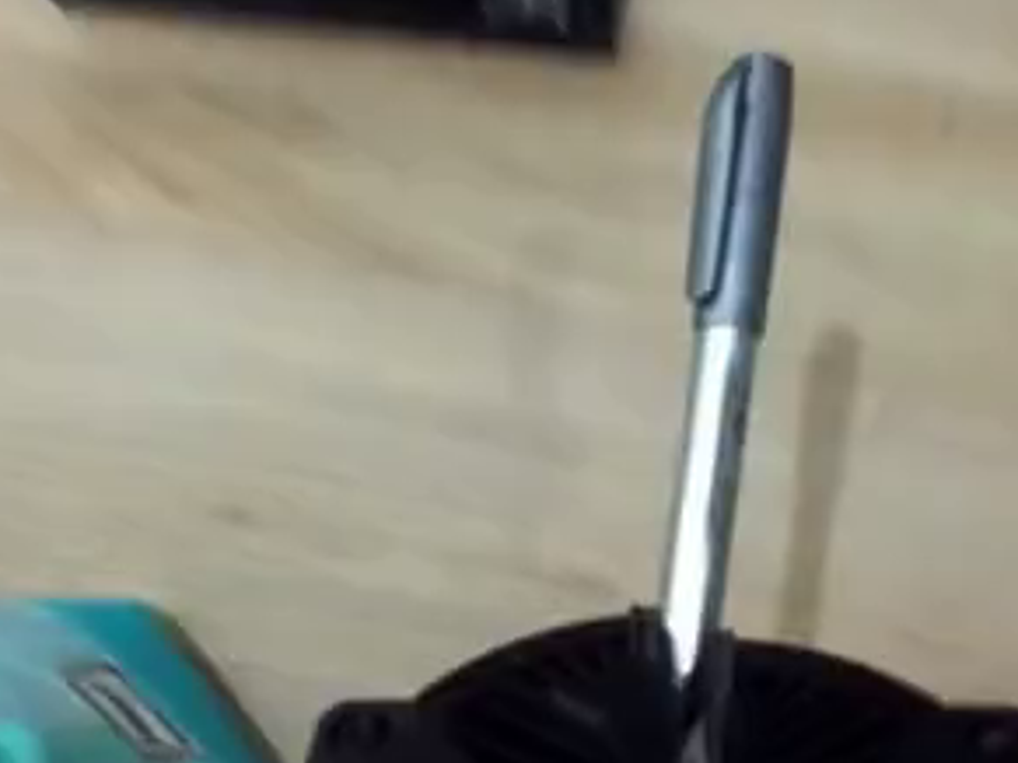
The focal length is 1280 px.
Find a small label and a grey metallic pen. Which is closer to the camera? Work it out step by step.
Small label: pixel (99, 680), depth ≈ 31.4 cm
Grey metallic pen: pixel (750, 103), depth ≈ 19.4 cm
Compare the depths: 19.4 < 31.4
Closer to the camera: grey metallic pen
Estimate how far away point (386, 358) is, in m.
0.37
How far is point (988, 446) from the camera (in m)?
0.35
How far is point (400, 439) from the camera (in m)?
0.36
